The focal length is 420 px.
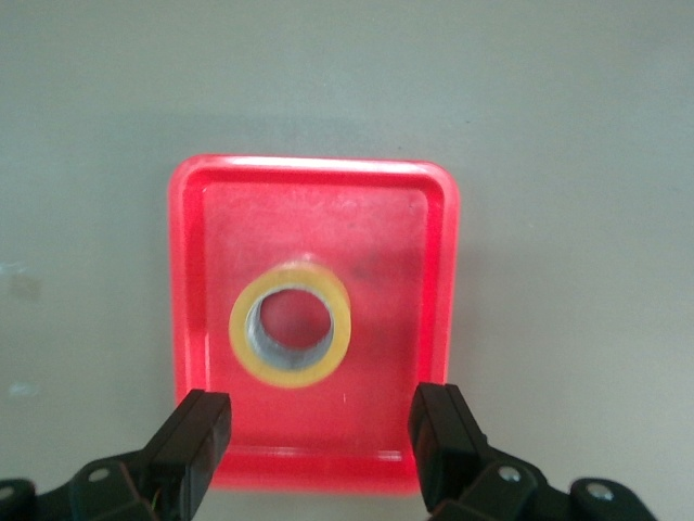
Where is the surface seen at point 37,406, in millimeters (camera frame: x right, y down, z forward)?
(-337, 156, 448)

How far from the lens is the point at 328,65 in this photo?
0.387 m

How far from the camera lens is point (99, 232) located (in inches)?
16.38

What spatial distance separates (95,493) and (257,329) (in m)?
0.310

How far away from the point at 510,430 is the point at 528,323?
0.119m

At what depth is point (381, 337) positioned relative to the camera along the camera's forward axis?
1.415ft

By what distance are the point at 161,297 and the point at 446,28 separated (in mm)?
379

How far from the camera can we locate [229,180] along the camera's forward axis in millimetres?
402

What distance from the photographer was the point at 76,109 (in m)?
0.396

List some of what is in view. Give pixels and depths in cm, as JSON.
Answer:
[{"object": "tape", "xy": [292, 377], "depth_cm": 39.0}, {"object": "red tray", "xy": [390, 272], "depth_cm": 42.0}]

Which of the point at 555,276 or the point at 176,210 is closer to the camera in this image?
the point at 176,210

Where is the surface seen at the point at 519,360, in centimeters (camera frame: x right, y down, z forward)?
(17.7, 10.2, 43.4)

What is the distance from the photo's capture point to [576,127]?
1.294ft

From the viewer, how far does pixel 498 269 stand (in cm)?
41.8

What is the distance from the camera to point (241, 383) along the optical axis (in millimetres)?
441

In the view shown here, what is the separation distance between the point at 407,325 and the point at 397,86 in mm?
231

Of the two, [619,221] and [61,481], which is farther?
[61,481]

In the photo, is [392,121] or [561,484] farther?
[561,484]
